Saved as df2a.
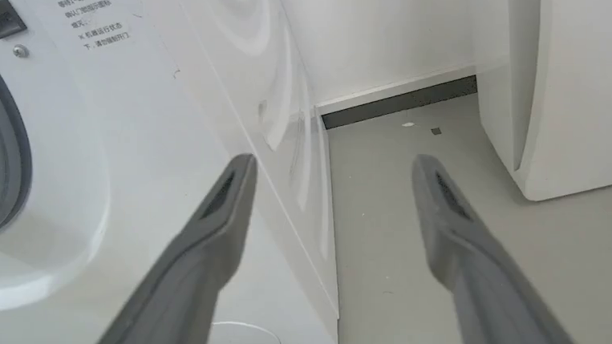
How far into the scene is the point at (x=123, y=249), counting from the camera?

36.1 centimeters

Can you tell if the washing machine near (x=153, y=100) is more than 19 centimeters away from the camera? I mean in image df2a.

yep

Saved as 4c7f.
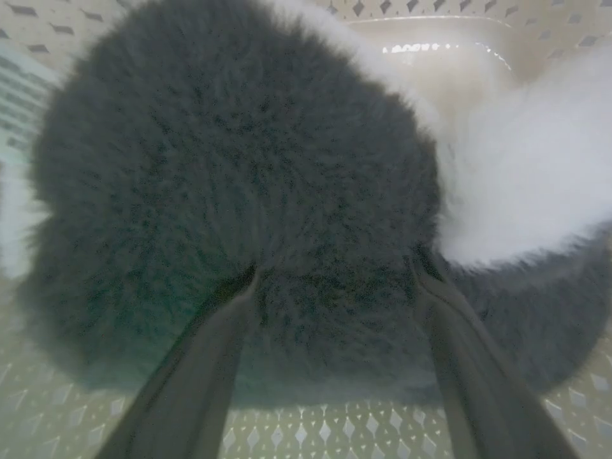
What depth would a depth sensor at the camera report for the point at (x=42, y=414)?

14.3 centimeters

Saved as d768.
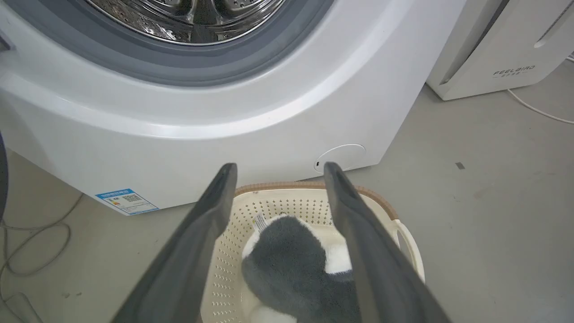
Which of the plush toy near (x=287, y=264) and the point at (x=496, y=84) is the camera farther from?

the point at (x=496, y=84)

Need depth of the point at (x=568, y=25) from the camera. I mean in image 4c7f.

11.4 centimeters

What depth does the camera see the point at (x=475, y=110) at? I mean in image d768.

64.2 centimeters

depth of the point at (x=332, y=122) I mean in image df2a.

88.1 centimeters

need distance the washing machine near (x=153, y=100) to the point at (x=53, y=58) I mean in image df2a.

7.4 centimeters

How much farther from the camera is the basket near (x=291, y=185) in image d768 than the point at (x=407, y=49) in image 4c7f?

22.1 centimeters

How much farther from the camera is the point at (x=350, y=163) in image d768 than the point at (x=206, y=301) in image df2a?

41.6 centimeters

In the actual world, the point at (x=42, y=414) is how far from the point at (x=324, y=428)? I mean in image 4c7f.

12.6 centimeters

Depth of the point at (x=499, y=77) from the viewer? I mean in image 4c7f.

15.1 centimeters

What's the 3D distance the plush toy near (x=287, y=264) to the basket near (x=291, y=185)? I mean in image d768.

12.5 centimeters

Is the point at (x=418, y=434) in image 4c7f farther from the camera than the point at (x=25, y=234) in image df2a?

nope

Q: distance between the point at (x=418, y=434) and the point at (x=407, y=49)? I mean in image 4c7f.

19.2 centimeters

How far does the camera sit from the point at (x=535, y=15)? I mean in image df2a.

40.8 centimeters

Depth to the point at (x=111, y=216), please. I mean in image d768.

53.6 centimeters

